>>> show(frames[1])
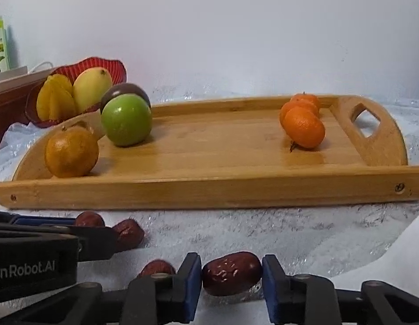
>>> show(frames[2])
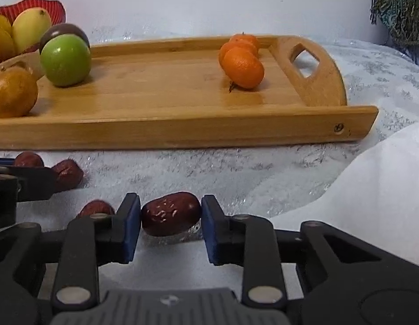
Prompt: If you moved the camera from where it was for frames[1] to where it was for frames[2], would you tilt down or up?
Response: Down.

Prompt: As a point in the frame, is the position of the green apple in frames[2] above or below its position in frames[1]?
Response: Above.

